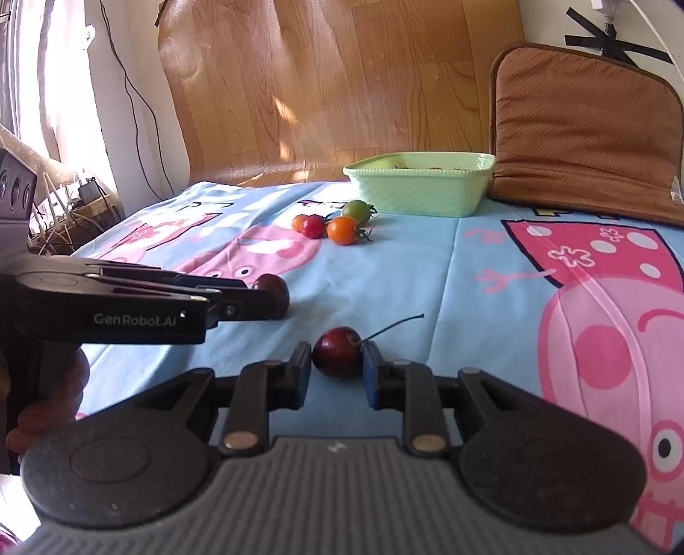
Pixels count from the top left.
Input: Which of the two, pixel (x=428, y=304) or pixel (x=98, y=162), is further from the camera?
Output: pixel (x=98, y=162)
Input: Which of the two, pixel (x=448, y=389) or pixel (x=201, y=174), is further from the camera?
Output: pixel (x=201, y=174)
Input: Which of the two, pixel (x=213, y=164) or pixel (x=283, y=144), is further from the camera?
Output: pixel (x=213, y=164)
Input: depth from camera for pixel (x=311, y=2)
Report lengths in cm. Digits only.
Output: 40.6
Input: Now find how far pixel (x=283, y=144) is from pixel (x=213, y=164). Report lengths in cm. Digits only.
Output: 21.5
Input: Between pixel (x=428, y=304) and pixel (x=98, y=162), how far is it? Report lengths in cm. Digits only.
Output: 91.6
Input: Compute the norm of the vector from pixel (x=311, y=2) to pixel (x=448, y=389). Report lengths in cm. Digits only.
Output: 60.9
